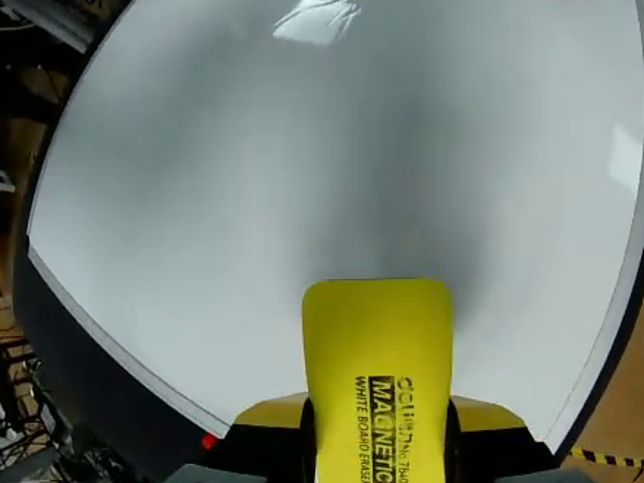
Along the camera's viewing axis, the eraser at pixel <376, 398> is 8.4cm out.
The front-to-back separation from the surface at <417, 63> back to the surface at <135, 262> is 3.7cm.
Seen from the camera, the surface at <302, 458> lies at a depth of 6.7cm.
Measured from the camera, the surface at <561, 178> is 14.5cm away.
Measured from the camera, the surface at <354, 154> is 17.4cm away.
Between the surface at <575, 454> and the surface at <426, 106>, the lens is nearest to the surface at <426, 106>.
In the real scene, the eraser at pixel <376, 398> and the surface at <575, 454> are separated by 140.2cm, point to point.
